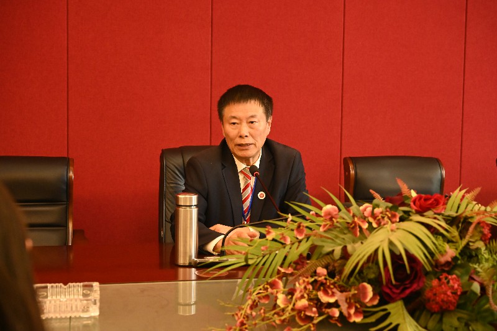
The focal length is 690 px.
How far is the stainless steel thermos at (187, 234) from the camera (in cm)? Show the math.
Opposite edges: (186, 192), (186, 266)
Actual size across the line of sight ≈ 22.9 cm
Size in pixels = 266 - 192 = 74 px
Depth = focal length × actual size / size in pixels = 690 × 22.9 / 74 = 213.5 cm
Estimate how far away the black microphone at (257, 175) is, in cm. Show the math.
Opposite edges: (255, 165), (222, 256)
Actual size across the line of sight ≈ 30.6 cm
Size in pixels = √((255 - 222)² + (256 - 165)²) = 97 px
Depth = focal length × actual size / size in pixels = 690 × 30.6 / 97 = 217.7 cm
